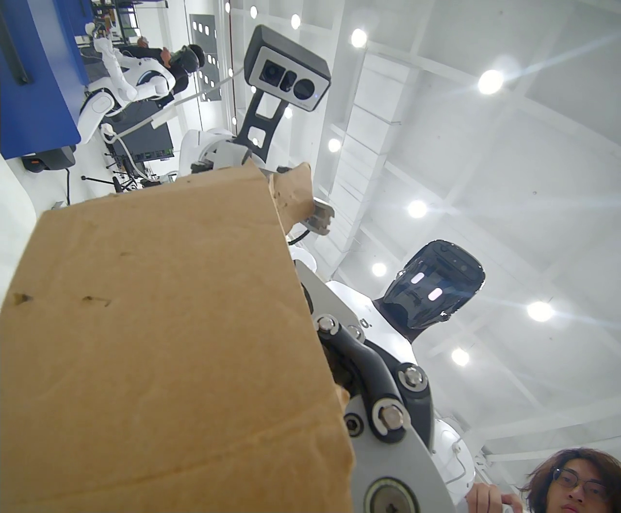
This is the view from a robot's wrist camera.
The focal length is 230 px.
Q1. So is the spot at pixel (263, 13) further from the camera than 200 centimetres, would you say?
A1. yes

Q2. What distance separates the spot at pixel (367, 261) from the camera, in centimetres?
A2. 659.8

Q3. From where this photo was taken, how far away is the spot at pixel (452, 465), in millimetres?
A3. 346

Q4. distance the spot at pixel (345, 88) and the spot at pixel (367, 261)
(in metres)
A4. 4.391

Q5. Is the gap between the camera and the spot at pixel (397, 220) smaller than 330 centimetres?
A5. no

